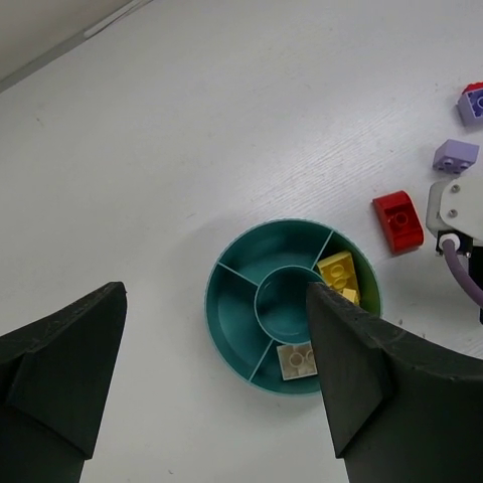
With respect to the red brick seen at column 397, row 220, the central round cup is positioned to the left in the frame.
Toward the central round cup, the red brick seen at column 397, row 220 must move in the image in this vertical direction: down.
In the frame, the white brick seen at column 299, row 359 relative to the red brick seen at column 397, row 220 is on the left.
